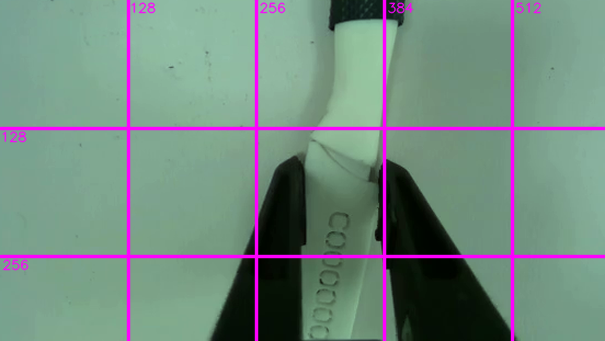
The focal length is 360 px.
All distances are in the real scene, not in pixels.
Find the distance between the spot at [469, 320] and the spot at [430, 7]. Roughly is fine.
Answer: About 9 cm apart.
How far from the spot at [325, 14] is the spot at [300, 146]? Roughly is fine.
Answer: Close to 5 cm.
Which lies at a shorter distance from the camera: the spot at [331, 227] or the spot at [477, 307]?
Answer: The spot at [477, 307].
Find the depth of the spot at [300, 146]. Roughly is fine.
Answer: Depth: 13 cm.
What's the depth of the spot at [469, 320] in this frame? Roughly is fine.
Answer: Around 7 cm.
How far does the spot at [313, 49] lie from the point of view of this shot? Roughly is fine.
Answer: Depth: 12 cm.
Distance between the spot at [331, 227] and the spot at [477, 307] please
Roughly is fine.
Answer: roughly 6 cm
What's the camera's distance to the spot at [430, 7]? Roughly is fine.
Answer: About 12 cm from the camera.
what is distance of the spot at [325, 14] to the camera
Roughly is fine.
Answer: 12 cm, roughly.
